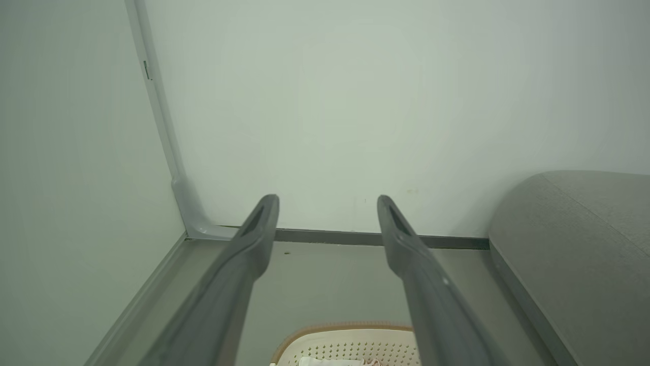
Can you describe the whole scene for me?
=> Two grey gripper fingers reach forward into a plain room corner with pale walls and a grey floor. A light-coloured perforated basket with something white inside is partly visible at the bottom edge, and a rounded grey piece that looks like upholstered furniture stands on the right. A pale cable cover runs down near the corner on the left.
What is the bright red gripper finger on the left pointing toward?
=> The left gripper finger is grey, not red, and it points forward toward the pale wall.
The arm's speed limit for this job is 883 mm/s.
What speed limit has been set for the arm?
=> 883 mm/s
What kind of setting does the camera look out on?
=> It is the corner of an indoor room with pale walls and a smooth grey floor.
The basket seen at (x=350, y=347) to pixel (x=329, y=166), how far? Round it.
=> 42 centimetres
